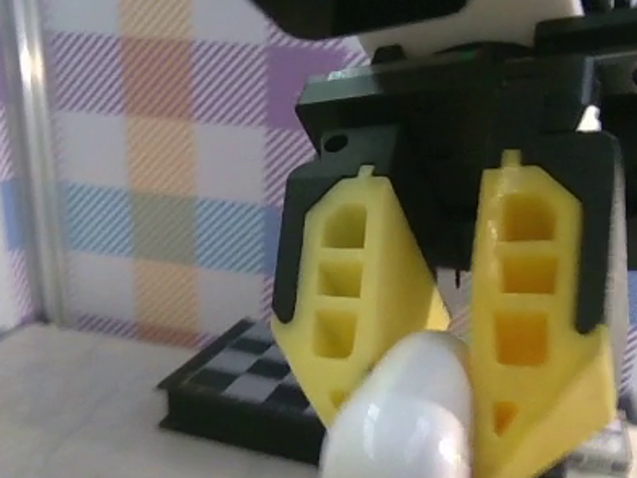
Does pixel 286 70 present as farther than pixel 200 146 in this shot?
No

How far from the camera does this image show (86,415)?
1.962 feet

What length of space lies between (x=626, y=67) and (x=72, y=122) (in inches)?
30.05

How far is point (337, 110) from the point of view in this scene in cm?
15.8

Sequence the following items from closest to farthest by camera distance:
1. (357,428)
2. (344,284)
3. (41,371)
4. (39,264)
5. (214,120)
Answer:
(357,428), (344,284), (41,371), (214,120), (39,264)

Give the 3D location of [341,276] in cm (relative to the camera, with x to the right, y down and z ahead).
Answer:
(0.5, 0.8, 14.1)

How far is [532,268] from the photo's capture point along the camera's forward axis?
11.9 cm

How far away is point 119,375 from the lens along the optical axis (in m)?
0.676

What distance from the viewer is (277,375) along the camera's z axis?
0.601 metres

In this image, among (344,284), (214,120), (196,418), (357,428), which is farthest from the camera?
(214,120)

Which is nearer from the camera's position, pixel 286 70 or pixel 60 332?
pixel 286 70

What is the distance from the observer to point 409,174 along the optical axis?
153mm

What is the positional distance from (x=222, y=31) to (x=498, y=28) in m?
0.618

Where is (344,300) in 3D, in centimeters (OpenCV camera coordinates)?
(0.6, 1.3, 13.5)

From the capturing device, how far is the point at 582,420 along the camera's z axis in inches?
4.58

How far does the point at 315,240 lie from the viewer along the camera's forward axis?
14.3 cm

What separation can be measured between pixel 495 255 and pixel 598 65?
52 millimetres

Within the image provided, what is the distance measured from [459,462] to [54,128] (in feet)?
2.651

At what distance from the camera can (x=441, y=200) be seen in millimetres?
172

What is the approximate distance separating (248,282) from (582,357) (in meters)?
0.694

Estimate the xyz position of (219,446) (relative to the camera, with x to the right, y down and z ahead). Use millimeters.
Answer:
(-88, 184, 556)

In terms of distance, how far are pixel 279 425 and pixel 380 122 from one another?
42.6 cm

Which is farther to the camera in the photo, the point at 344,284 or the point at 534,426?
the point at 344,284
